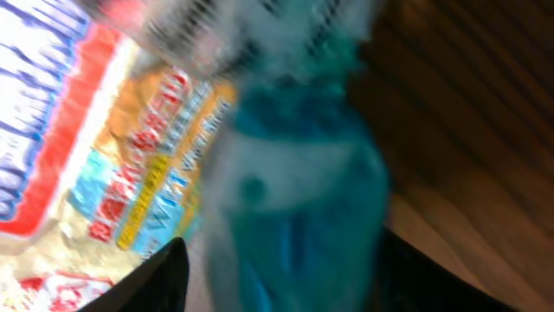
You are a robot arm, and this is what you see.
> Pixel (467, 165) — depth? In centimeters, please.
10.7 cm
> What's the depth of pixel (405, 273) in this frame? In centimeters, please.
7.3 cm
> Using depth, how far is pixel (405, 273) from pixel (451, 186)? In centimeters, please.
5.5 cm
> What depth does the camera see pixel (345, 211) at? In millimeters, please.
85 mm
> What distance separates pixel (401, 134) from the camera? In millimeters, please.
104 mm
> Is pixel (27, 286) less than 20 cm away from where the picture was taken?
yes
